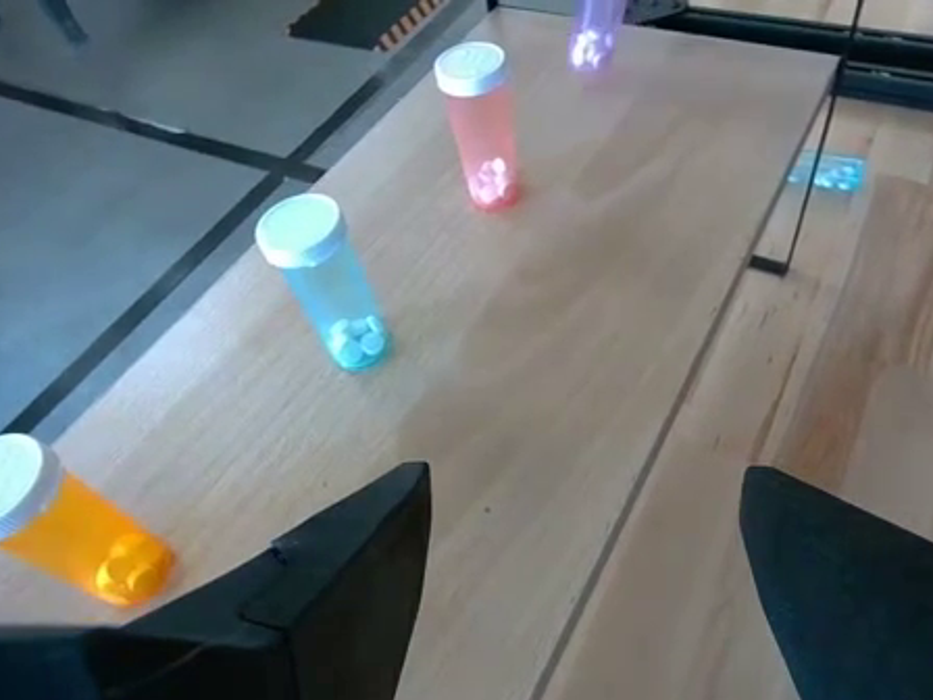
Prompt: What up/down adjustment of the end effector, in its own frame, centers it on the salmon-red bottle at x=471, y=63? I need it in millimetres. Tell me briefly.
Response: Move 80 mm up.

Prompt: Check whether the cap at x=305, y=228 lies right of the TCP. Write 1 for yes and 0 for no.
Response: 0

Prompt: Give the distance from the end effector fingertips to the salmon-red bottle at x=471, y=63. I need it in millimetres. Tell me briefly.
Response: The salmon-red bottle at x=471, y=63 is 195 mm away.

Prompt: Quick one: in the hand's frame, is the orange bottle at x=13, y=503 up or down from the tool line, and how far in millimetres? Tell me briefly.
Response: About 26 mm down.

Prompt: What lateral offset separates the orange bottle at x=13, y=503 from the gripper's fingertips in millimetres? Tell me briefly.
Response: 134 mm left, approximately.

